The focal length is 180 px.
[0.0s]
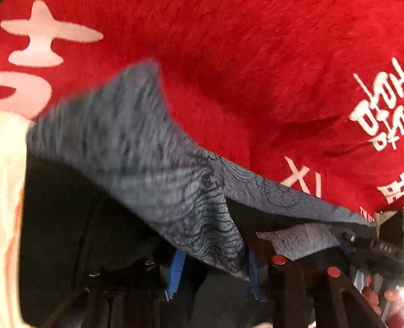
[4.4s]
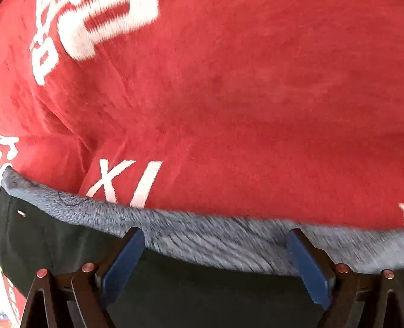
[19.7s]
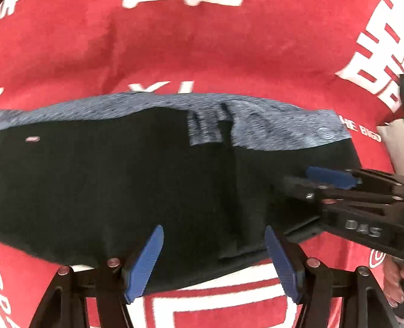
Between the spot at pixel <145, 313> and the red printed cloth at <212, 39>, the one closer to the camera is the spot at pixel <145, 313>.
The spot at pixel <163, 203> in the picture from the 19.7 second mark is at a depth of 0.164m.
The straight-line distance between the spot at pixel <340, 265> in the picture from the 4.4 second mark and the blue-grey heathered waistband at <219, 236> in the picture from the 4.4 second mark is 0.088m.
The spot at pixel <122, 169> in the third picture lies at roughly 0.176m from the camera.
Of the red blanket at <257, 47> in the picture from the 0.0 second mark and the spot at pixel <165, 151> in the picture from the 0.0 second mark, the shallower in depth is the spot at pixel <165, 151> in the picture from the 0.0 second mark.
